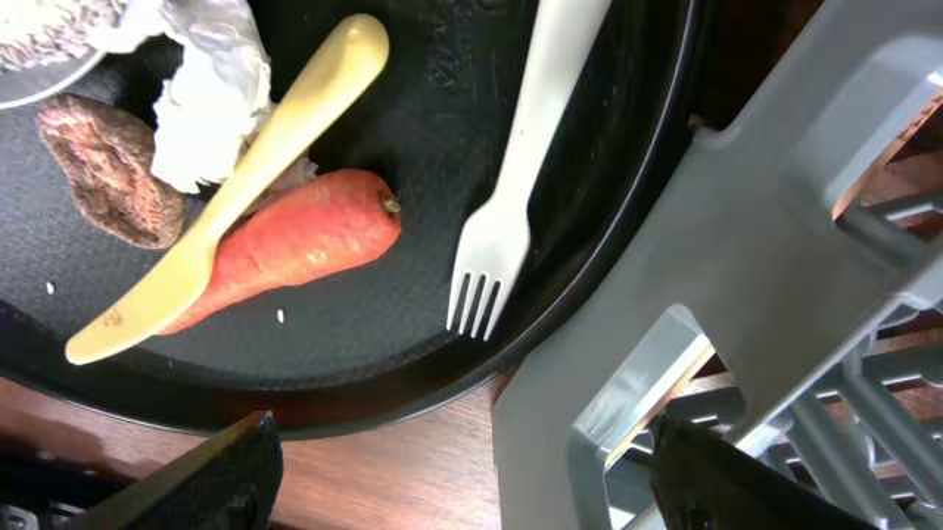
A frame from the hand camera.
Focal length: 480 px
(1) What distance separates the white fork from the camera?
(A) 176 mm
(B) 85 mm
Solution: A
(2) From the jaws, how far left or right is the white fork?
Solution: 10 mm right
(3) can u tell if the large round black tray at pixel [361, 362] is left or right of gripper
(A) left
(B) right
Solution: A
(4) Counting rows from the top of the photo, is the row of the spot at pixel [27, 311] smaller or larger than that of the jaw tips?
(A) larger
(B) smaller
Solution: B
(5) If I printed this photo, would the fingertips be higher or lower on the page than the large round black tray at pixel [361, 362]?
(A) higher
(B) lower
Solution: B
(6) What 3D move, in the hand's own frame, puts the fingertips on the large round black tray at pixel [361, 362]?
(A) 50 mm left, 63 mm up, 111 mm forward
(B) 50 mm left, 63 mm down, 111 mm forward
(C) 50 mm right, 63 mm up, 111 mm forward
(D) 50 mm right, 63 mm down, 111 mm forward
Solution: B
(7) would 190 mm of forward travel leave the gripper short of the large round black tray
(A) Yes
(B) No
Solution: B
